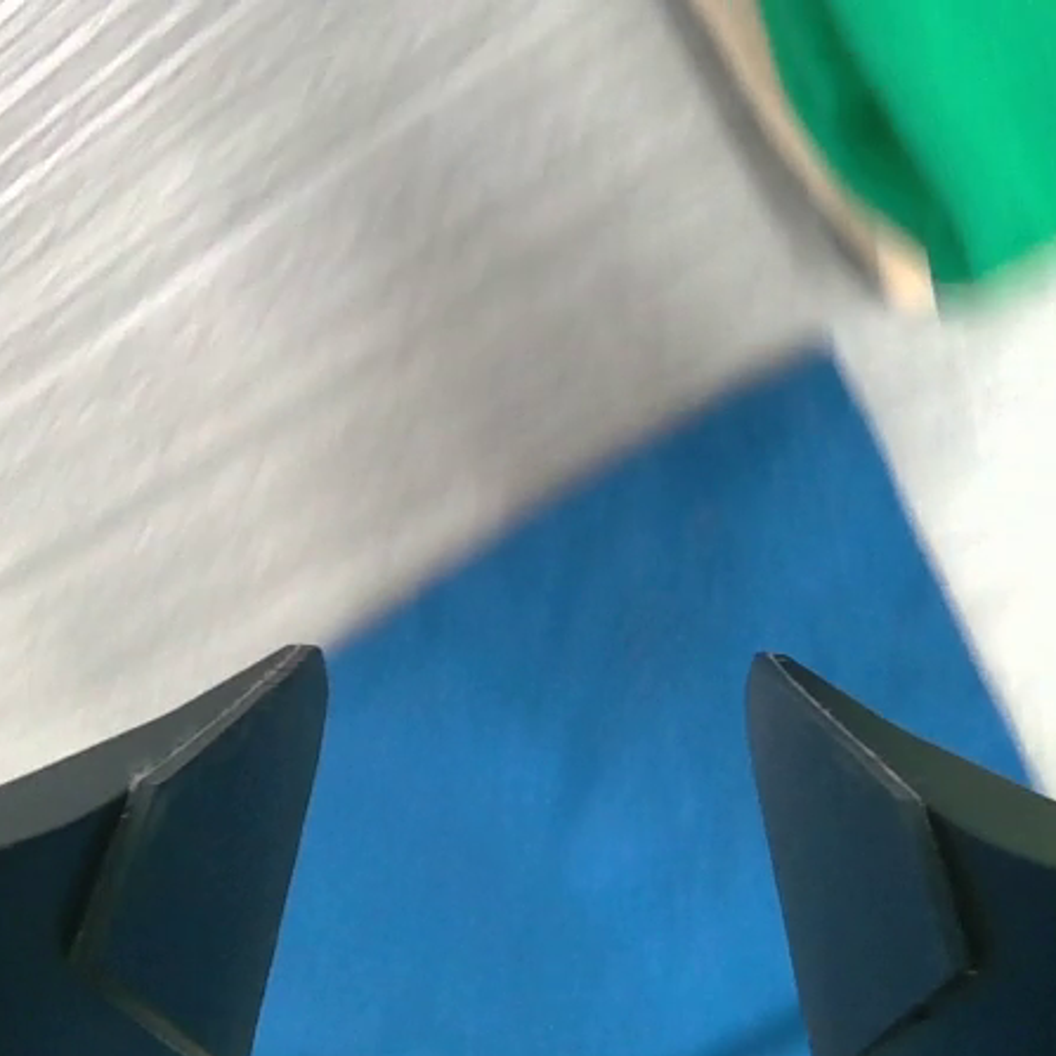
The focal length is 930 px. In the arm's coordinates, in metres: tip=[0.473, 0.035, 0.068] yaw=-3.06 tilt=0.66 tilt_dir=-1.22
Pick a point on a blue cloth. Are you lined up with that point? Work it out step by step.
Blue cloth: pixel (535, 939)
Going straight down, the gripper lands at: (577, 601)
Gap right in the image ≈ -0.009 m
Gap up in the image ≈ -0.085 m
Image right, in the arm's axes = (cos(yaw), sin(yaw)) = (cos(-3.06), sin(-3.06)) = (-0.997, -0.082)
Image up, in the arm's axes = (-sin(yaw), cos(yaw)) = (0.082, -0.997)
Move = gap right · image right + gap up · image up = -0.009 · (-0.997, -0.082) + (-0.085) · (0.082, -0.997) = (0.002, 0.085) m
Goal = tip + move = (0.473, 0.035) + (0.002, 0.085) = (0.475, 0.120) m
Distance to move = √(0.002² + 0.085²) = 0.085 m
Lined up (within 0.02 m)? 0.085 ≥ 0.02, so no
